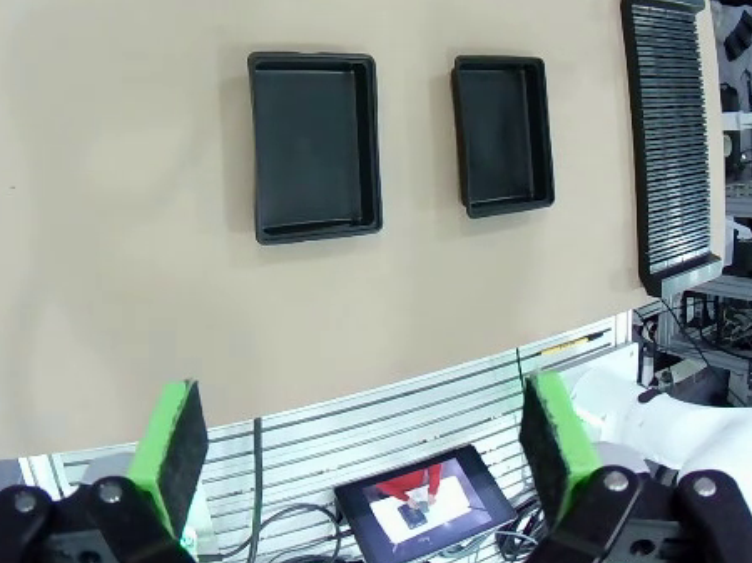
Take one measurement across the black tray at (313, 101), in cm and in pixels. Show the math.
Real span ≈ 18.9 cm
Opposite edges: (311, 53), (319, 237)
Apparent span = √((319 − 311)² + (237 − 53)²) = 184 px
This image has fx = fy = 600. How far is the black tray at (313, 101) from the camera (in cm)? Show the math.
Distance = focal length × real span / apparent span = 600 × 18.9 / 184 = 61.6 cm
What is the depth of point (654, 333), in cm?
206.9
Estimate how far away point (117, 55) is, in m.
0.54
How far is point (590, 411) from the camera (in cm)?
94.7
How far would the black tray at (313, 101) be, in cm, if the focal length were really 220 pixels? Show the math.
Distance = focal length × real span / apparent span = 220 × 18.9 / 184 = 22.6 cm
